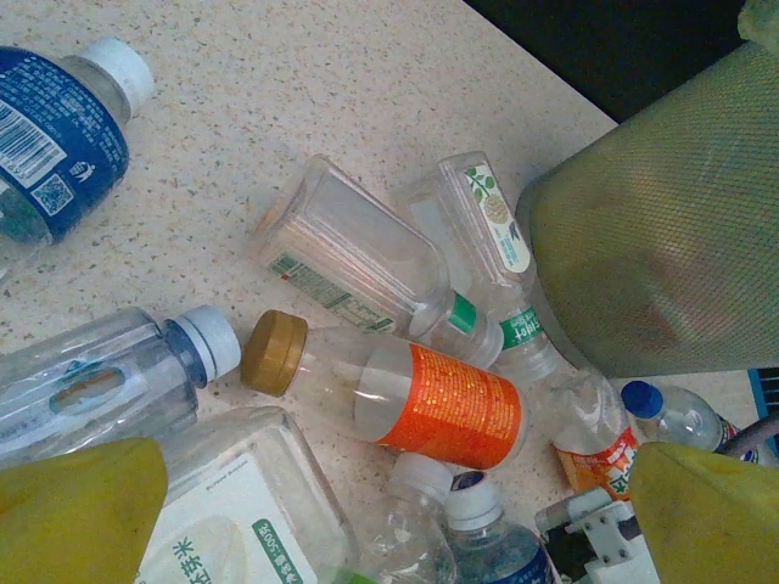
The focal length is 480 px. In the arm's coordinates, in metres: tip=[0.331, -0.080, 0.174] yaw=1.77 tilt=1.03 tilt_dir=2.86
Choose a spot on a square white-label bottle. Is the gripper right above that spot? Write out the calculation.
Square white-label bottle: at (244, 523)
Where the gripper would land: (213, 472)
Gap right in the picture ≈ 0.014 m
Gap up in the picture ≈ -0.017 m
Picture right, in the arm's axes = (cos(yaw), sin(yaw)) = (cos(1.77), sin(1.77)) = (-0.198, 0.980)
Picture up, in the arm's axes = (-sin(yaw), cos(yaw)) = (-0.980, -0.198)
Move = gap right * picture right + gap up * picture up = 0.014 * (-0.198, 0.980) + (-0.017) * (-0.980, -0.198) = (0.014, 0.017) m
Goal = tip + move = (0.331, -0.080) + (0.014, 0.017) = (0.345, -0.063) m
Length of the move = sqrt(0.014^2 + 0.017^2) = 0.022 m
Lined up (within 0.02 m)? 0.022 >= 0.02, so no
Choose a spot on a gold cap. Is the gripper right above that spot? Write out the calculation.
Gold cap: at (275, 353)
Where the gripper would land: (213, 472)
Gap right in the picture ≈ 0.024 m
Gap up in the picture ≈ 0.051 m
Picture right, in the arm's axes = (cos(yaw), sin(yaw)) = (cos(1.77), sin(1.77)) = (-0.198, 0.980)
Picture up, in the arm's axes = (-sin(yaw), cos(yaw)) = (-0.980, -0.198)
Move = gap right * picture right + gap up * picture up = 0.024 * (-0.198, 0.980) + 0.051 * (-0.980, -0.198) = (-0.055, 0.013) m
Goal = tip + move = (0.331, -0.080) + (-0.055, 0.013) = (0.276, -0.067) m
Length of the move = sqrt((-0.055)^2 + 0.013^2) = 0.057 m
Lined up (within 0.02 m)? 0.057 >= 0.02, so no
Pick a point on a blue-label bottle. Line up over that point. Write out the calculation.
Blue-label bottle: at (49, 146)
Where the gripper would land: (213, 472)
Gap right in the picture ≈ -0.077 m
Gap up in the picture ≈ 0.105 m
Picture right, in the arm's axes = (cos(yaw), sin(yaw)) = (cos(1.77), sin(1.77)) = (-0.198, 0.980)
Picture up, in the arm's axes = (-sin(yaw), cos(yaw)) = (-0.980, -0.198)
Move = gap right * picture right + gap up * picture up = -0.077 * (-0.198, 0.980) + 0.105 * (-0.980, -0.198) = (-0.088, -0.096) m
Goal = tip + move = (0.331, -0.080) + (-0.088, -0.096) = (0.243, -0.176) m
Length of the move = sqrt((-0.088)^2 + (-0.096)^2) = 0.130 m
Lined up before moving (within 0.02 m)? 0.130 >= 0.02, so no
